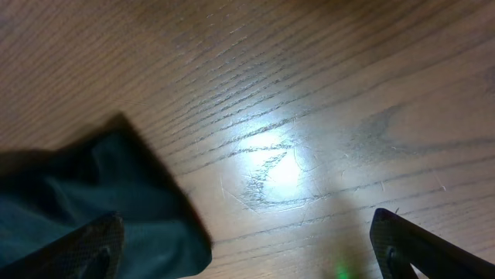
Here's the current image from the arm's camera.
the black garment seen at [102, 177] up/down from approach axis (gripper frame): down 1.6 inches
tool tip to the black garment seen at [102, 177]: 6.1 inches
